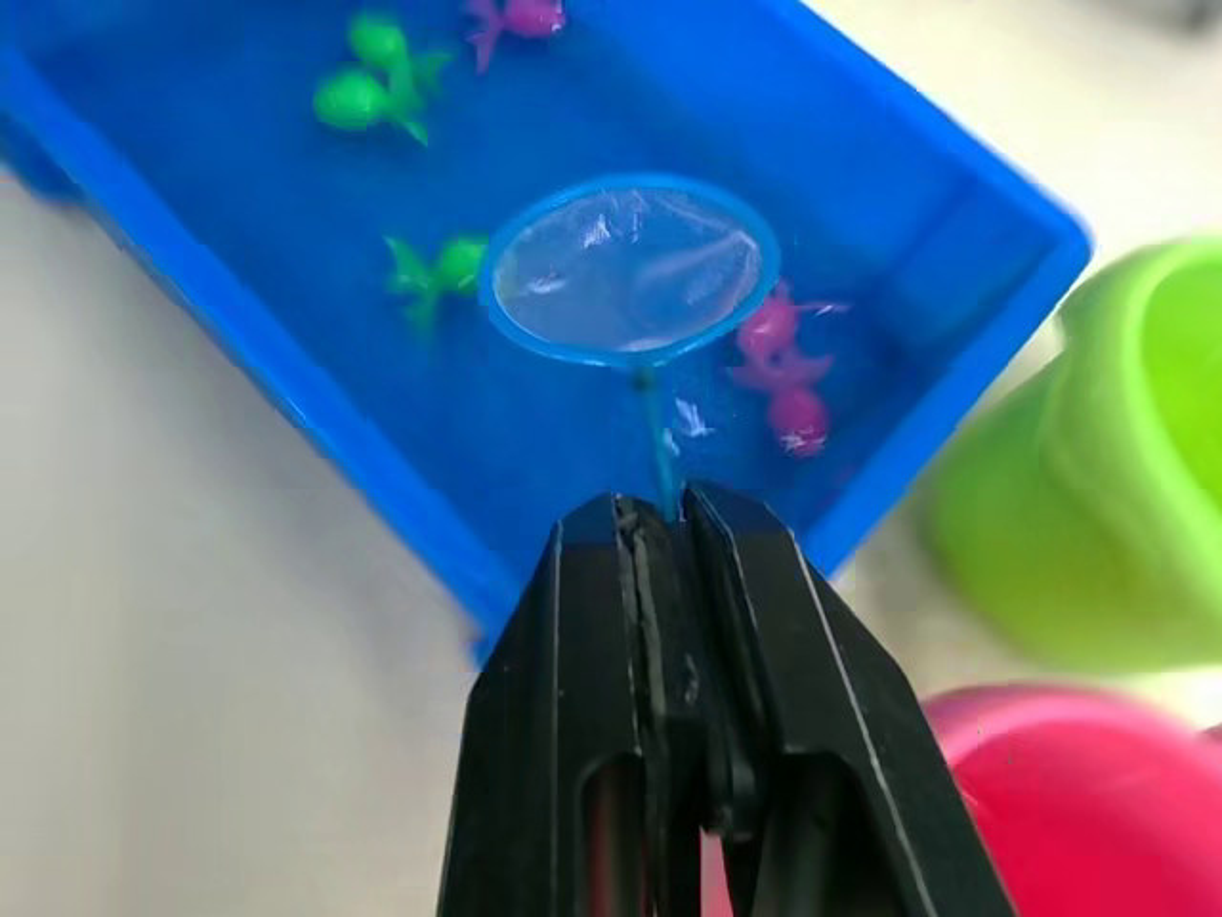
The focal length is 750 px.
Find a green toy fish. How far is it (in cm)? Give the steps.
Pixel: (354, 100)
Endpoints: (344, 68), (438, 95)
Apparent span = sqrt((438 - 344)**2 + (95 - 68)**2) = 98 px
Physical span ~ 3.1 cm
Distance from the camera = focal length * physical span / apparent span = 750 * 3.1 / 98 = 23.7 cm
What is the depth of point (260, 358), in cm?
15.4
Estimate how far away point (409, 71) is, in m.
0.247
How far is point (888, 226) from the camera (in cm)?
24.1
